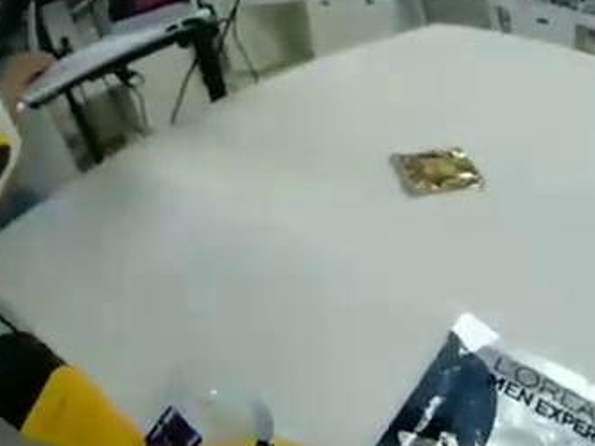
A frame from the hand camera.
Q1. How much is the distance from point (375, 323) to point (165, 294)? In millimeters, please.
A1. 125 mm

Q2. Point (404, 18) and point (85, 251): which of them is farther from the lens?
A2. point (404, 18)

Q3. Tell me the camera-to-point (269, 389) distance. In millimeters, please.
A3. 156 mm

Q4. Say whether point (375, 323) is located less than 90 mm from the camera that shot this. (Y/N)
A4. N

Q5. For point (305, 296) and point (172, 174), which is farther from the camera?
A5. point (172, 174)

